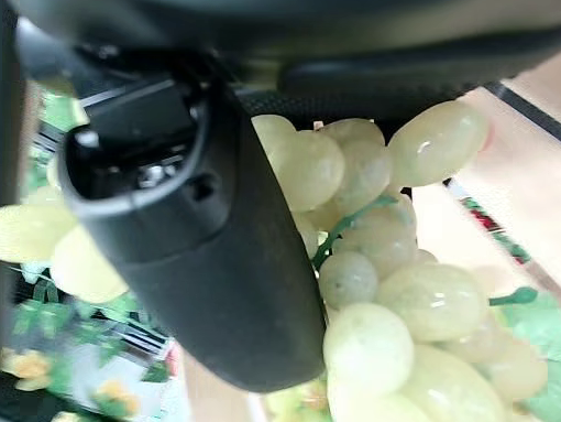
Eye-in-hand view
true distance the point at <307, 176> to the point at <200, 293> (centimeters):
4
the point at <200, 293> distance to camera (centimeters):
6
the point at <197, 151> z distance from camera (centimeters):
5
the point at <39, 246> depth (from camera) (centimeters):
10
